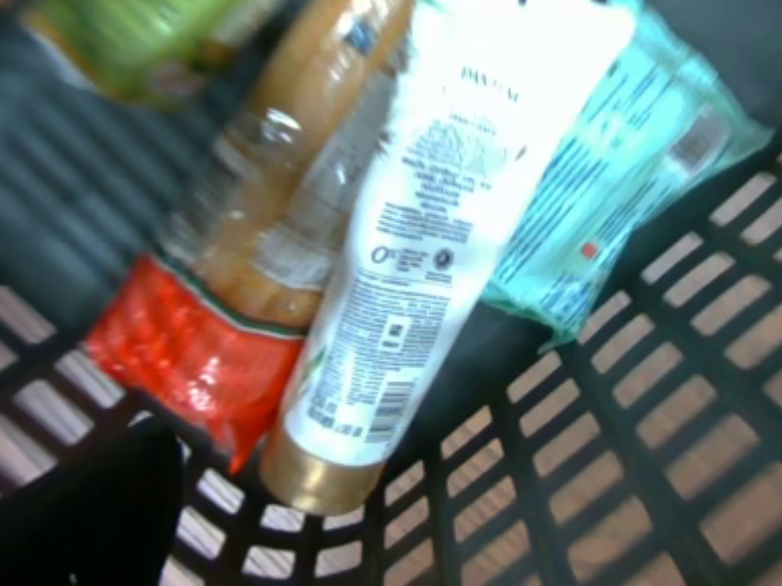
Input: What's the fingertip-to-target distance if the target is the teal packet at column 664, row 129? Roughly is fine. Answer in a sentence.
Output: Distance from the claw tips to the teal packet at column 664, row 129 is estimated at 19 cm.
